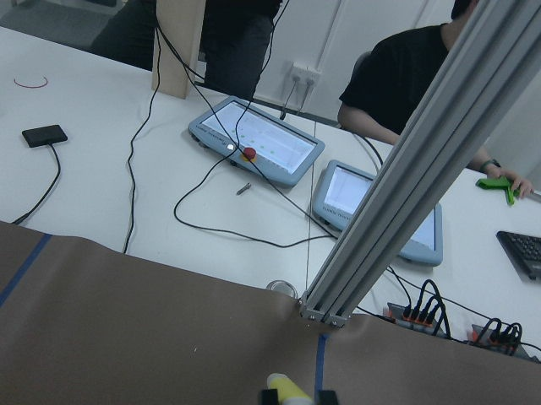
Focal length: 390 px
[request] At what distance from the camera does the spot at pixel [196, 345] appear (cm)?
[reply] 49.0
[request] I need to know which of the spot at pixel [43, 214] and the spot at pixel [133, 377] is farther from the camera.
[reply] spot at pixel [43, 214]
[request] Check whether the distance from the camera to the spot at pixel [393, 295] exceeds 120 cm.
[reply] no
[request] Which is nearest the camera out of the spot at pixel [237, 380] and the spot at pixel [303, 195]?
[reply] spot at pixel [237, 380]
